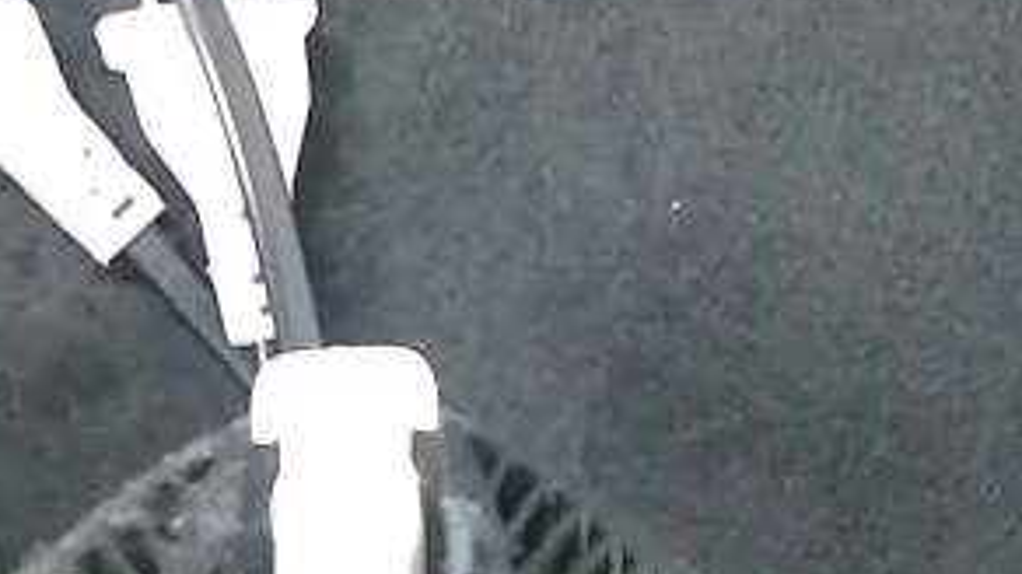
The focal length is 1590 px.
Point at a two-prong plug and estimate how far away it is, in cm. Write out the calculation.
Pixel: (341, 572)
Edge pixels: (274, 540), (421, 540)
Size in the image = 421 − 274 = 147 px
Physical size ≈ 1.1 cm
Distance = focal length × physical size / size in the image = 1590 × 1.1 / 147 = 11.9 cm
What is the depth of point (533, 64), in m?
0.188
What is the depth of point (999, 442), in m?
0.192
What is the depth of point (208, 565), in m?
0.110
